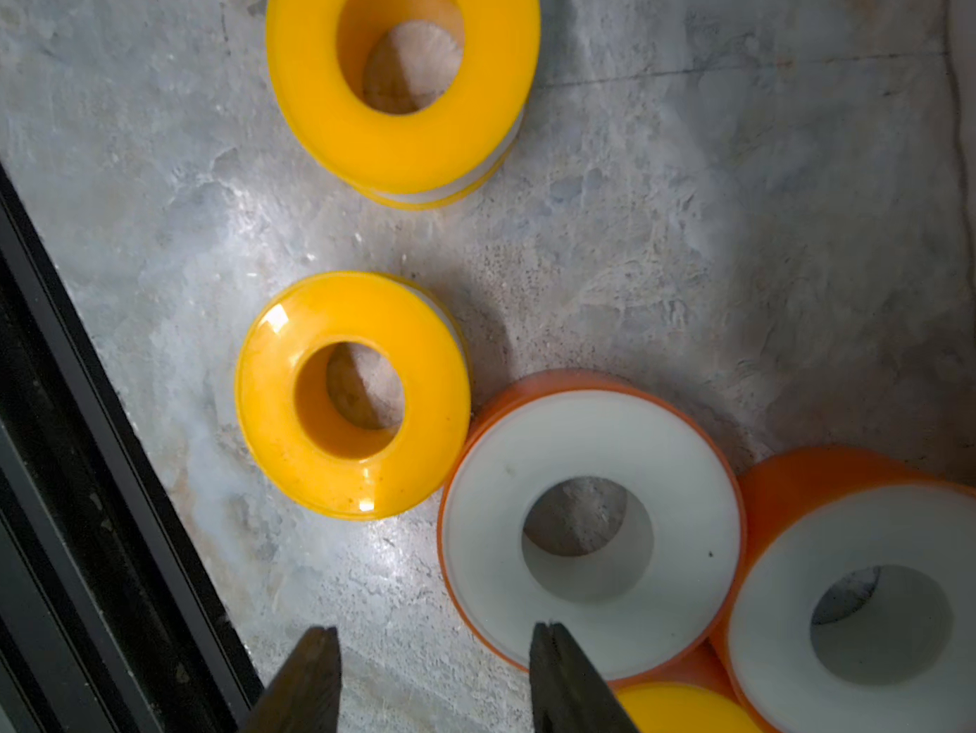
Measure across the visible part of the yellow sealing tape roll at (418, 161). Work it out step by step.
True size: about 5.5 cm
Edge pixels: (273, 85), (530, 85)
Size in pixels = 530 - 273 = 257 px
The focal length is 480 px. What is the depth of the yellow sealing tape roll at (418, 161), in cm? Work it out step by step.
Depth = focal length * true size / size in pixels = 480 * 5.5 / 257 = 10.3 cm
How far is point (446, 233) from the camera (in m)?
0.13
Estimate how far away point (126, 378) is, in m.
0.14
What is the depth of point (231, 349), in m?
0.14
